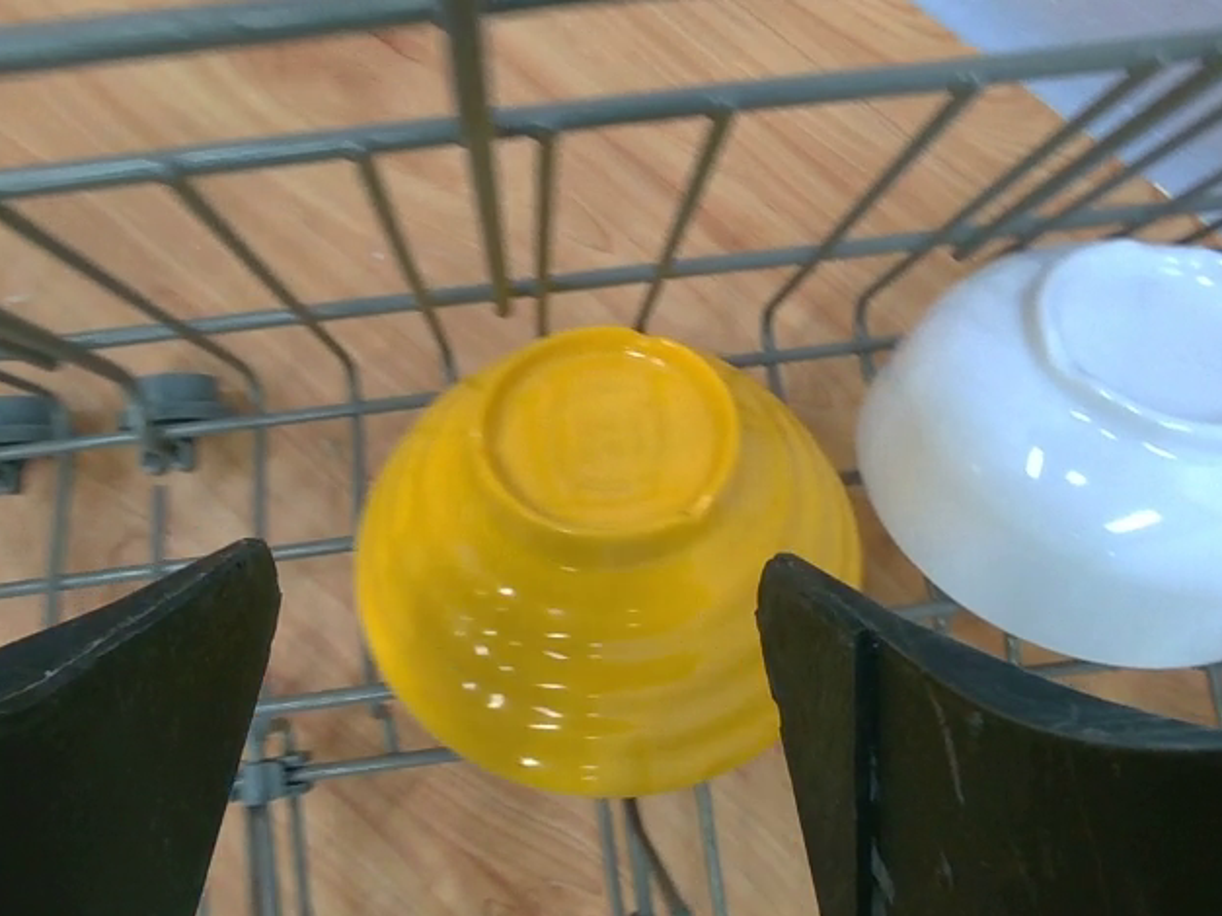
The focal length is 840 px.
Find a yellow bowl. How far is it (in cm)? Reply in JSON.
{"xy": [599, 486], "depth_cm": 16.9}
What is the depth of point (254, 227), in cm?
29.3
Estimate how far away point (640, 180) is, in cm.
29.9
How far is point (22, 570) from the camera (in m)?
0.275
